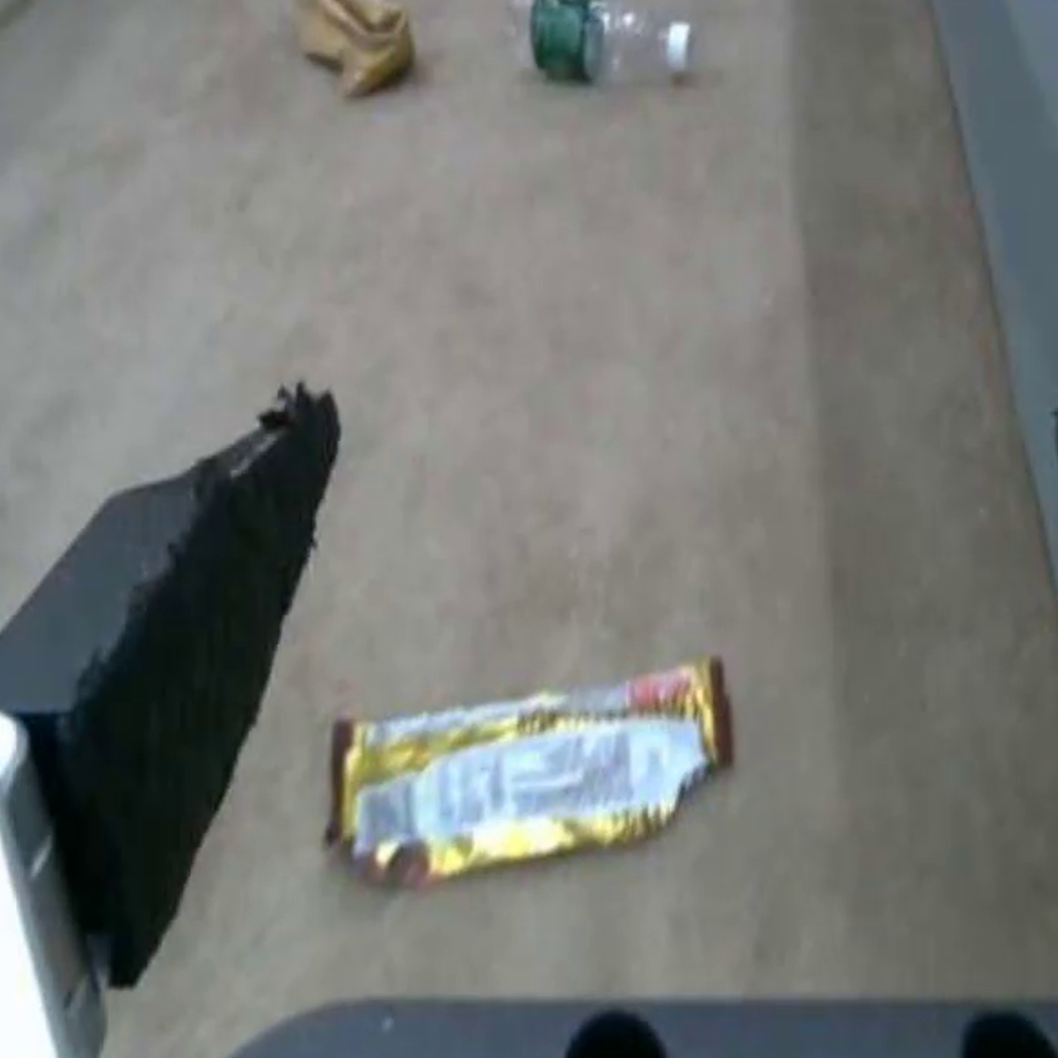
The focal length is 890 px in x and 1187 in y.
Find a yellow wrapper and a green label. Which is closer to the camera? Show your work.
Yellow wrapper: pixel (454, 792), depth ≈ 43.9 cm
Green label: pixel (563, 24), depth ≈ 79.9 cm
Depths: 43.9 < 79.9
Answer: yellow wrapper
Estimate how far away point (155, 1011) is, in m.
0.409
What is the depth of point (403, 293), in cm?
68.9
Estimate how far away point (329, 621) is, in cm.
52.2
